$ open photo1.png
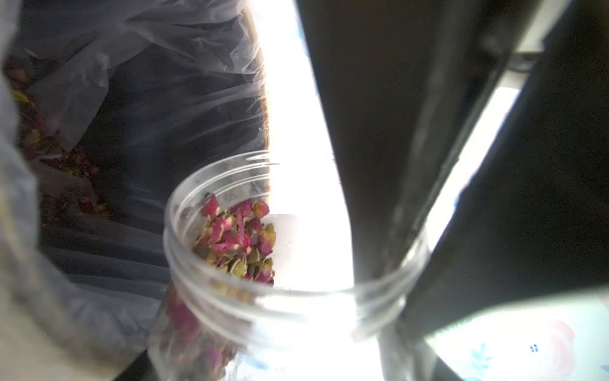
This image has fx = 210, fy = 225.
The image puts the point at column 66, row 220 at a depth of 9in.
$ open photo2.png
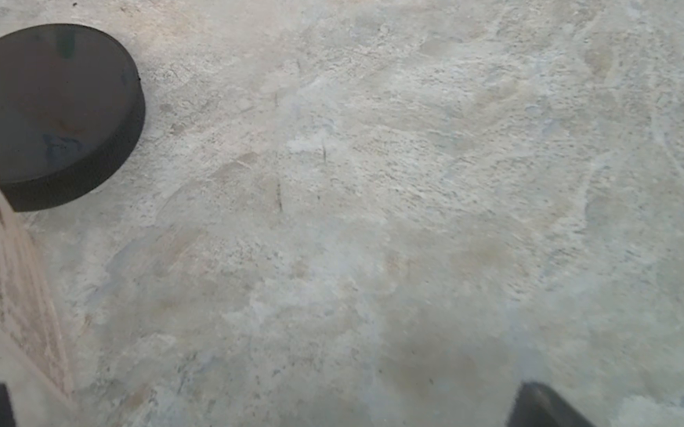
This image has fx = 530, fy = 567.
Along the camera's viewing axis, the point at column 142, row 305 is 7in out.
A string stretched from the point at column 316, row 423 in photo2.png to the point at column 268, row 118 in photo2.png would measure 5in.
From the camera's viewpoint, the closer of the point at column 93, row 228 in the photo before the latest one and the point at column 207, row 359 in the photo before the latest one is the point at column 207, row 359 in the photo before the latest one.
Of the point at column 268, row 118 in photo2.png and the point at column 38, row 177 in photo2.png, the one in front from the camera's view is the point at column 38, row 177 in photo2.png.
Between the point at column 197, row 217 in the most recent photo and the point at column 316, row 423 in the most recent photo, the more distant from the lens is the point at column 197, row 217 in the most recent photo.
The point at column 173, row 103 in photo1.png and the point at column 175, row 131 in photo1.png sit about 1in from each other.
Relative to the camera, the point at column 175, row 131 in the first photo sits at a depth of 8in.
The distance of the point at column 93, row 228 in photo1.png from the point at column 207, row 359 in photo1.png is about 9in.
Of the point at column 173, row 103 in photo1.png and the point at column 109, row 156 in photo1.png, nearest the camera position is the point at column 173, row 103 in photo1.png.
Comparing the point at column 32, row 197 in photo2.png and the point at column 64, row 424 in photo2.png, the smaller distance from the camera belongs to the point at column 64, row 424 in photo2.png.
